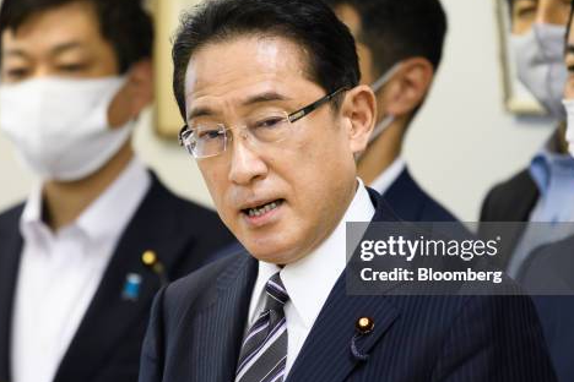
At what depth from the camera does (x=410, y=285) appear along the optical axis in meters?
3.31

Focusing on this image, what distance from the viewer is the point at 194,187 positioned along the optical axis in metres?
8.84

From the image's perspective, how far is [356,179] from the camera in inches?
138

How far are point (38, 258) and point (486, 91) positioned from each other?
153cm

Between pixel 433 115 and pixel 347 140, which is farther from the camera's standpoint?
pixel 433 115

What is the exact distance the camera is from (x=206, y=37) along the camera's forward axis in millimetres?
3449

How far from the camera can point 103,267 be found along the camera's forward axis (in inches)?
233

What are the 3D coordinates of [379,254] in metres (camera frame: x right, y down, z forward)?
(0.14, 0.09, 3.35)

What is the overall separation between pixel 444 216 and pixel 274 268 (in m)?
1.34

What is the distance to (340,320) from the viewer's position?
10.6ft

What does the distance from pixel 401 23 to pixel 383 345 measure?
2057 millimetres

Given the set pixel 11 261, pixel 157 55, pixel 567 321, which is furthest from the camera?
pixel 157 55

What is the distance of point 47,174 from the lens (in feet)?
20.1

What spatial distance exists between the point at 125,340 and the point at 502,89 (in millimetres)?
1717

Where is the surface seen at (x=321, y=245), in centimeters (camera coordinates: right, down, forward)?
(5, 8, 343)

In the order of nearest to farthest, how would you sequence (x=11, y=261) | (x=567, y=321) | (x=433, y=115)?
(x=567, y=321)
(x=11, y=261)
(x=433, y=115)

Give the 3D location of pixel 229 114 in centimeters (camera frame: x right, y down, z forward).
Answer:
(-8, -11, 334)

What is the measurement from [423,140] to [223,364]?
3.88 metres

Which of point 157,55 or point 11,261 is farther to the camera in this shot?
point 157,55

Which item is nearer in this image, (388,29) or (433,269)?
(433,269)

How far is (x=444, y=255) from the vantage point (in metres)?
3.40

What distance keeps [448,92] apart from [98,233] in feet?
4.99

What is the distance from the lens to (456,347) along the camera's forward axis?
121 inches
